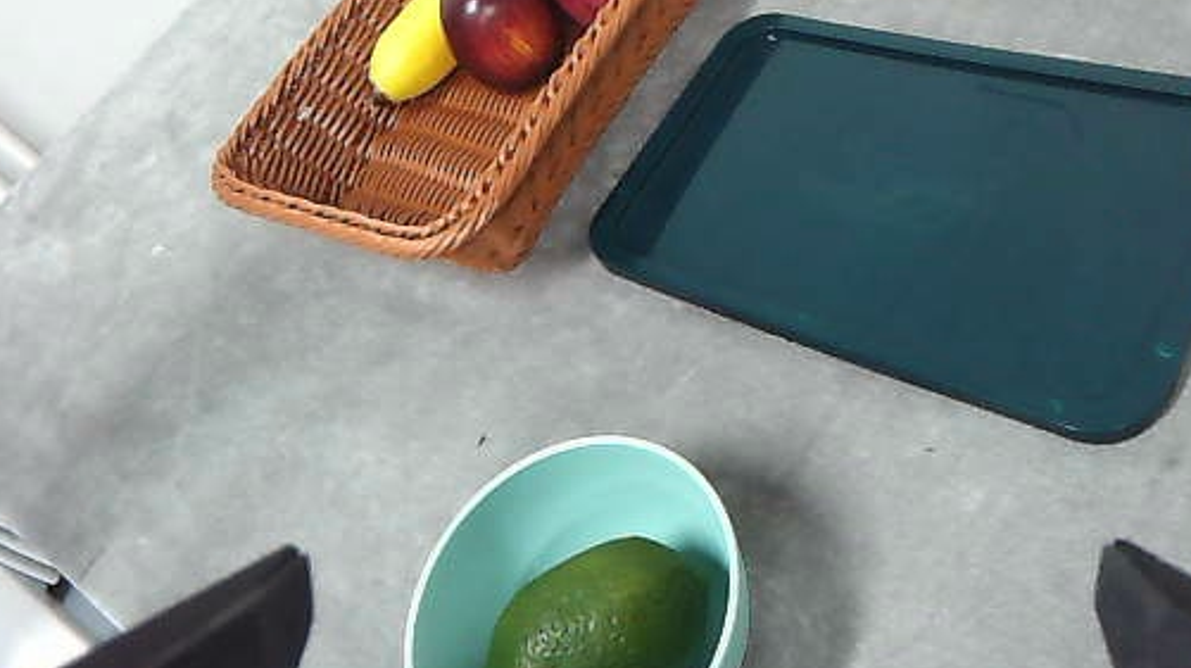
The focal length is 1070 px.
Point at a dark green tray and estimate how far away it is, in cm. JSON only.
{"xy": [959, 217], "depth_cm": 44.1}
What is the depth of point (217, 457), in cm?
52.6
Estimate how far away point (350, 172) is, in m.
0.60
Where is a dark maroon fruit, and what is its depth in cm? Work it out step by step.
Position in the image: (500, 20)
Edges: (453, 48), (548, 0)
Apparent size = √((548 - 453)² + (48 - 0)²) = 106 px
True size ≈ 5.5 cm
Distance from the camera = focal length · true size / apparent size = 1070 · 5.5 / 106 = 55.5 cm
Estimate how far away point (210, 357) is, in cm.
56.9
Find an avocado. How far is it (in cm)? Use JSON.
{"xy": [595, 640], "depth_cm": 34.2}
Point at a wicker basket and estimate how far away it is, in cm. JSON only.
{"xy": [459, 158], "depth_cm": 57.2}
